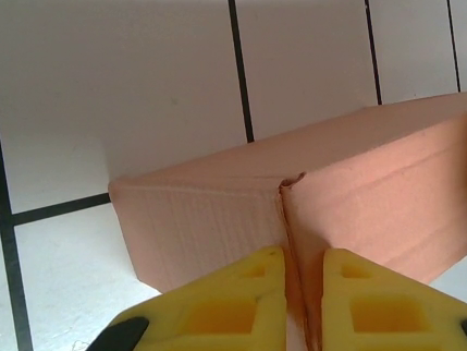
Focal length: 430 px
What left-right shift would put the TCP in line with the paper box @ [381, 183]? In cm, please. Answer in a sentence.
Measured left/right from the fingertips, the paper box @ [381, 183] sits 2.0 cm right.
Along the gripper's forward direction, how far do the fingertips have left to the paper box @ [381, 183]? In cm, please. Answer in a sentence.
Along the tool axis, the paper box @ [381, 183] sits beyond the tool tip by 2.1 cm.
